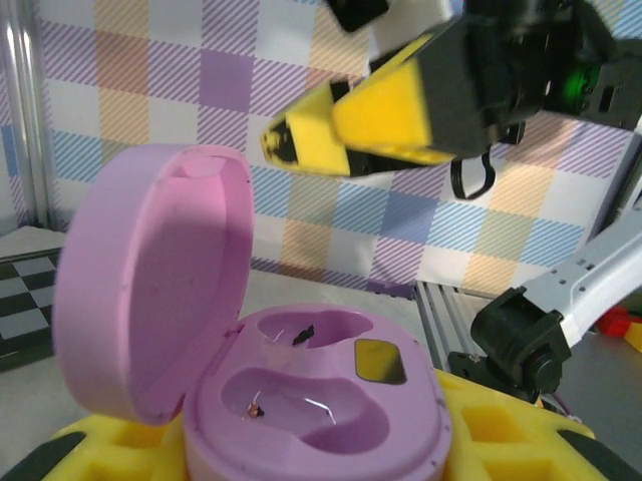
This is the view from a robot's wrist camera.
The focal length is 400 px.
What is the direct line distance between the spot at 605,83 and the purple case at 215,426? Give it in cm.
30.2 cm.

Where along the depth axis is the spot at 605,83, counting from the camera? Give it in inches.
9.6 in.

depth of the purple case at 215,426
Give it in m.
0.050 m.

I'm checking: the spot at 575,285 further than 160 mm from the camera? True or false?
True.

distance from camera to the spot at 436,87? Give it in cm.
15.8 cm.

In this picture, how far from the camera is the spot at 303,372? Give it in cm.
6.6 cm.

